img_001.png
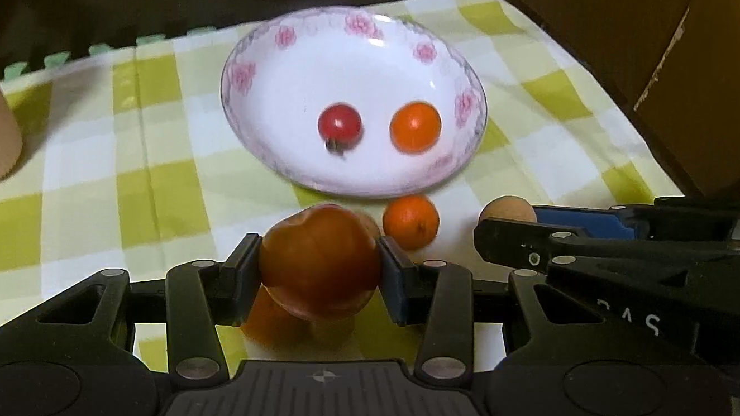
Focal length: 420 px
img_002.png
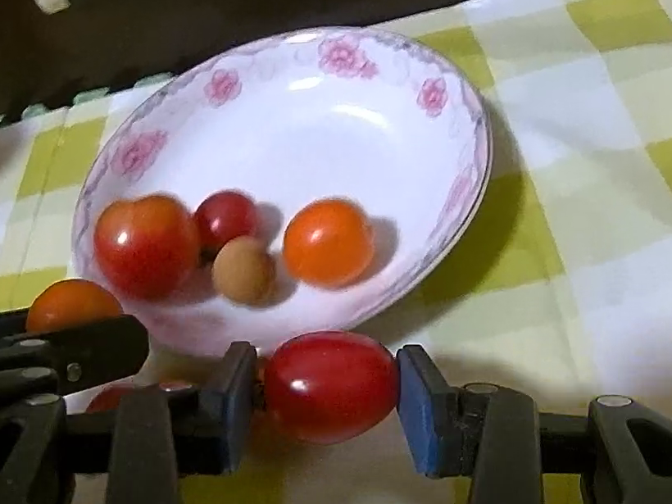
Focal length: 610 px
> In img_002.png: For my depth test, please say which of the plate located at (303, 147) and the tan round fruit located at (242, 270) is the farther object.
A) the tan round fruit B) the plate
B)
